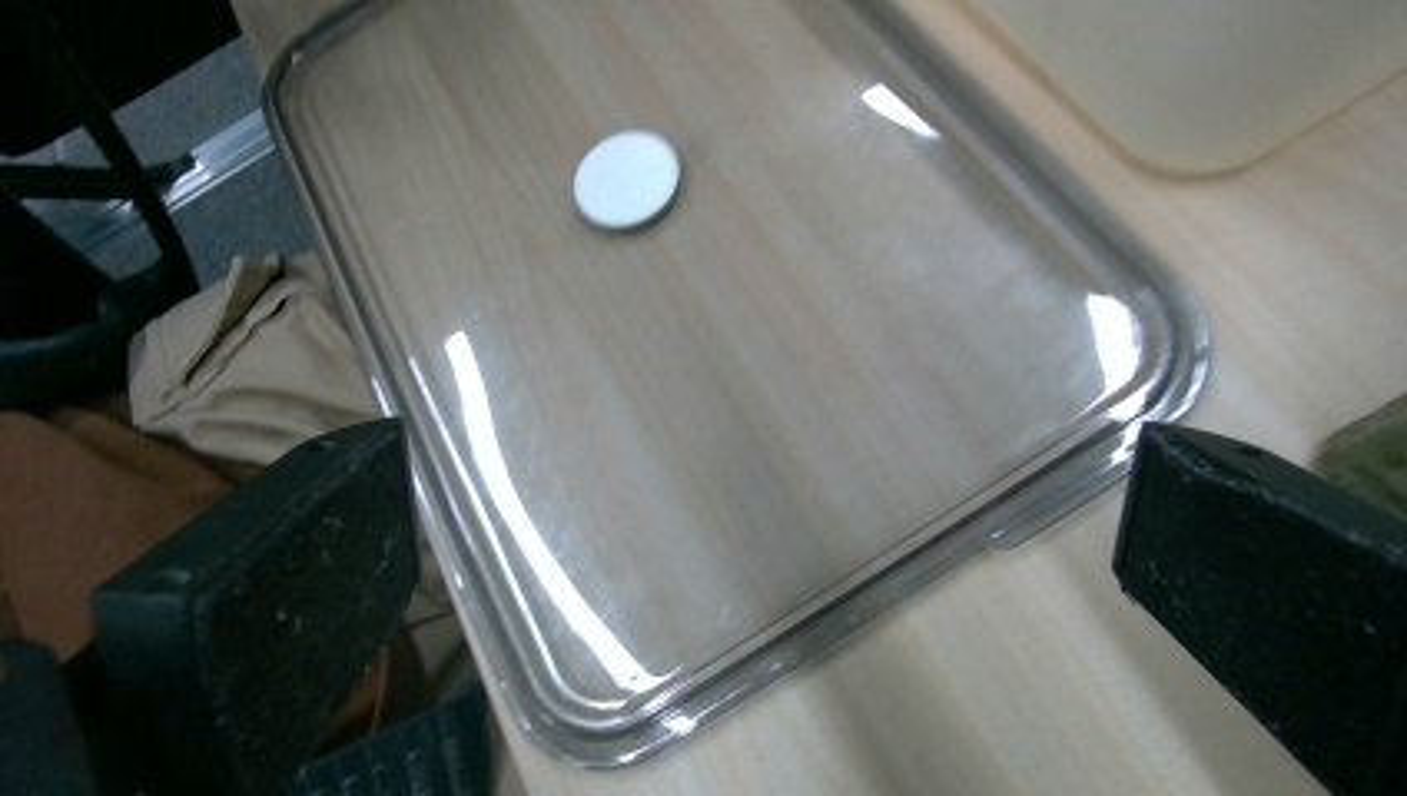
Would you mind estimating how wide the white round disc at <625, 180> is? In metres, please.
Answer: ~0.036 m.
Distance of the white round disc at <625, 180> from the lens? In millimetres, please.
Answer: ~231 mm.
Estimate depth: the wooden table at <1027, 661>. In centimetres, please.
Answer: ~16.9 cm.
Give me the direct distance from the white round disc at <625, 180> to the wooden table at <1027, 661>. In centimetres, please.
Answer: ~17.8 cm.
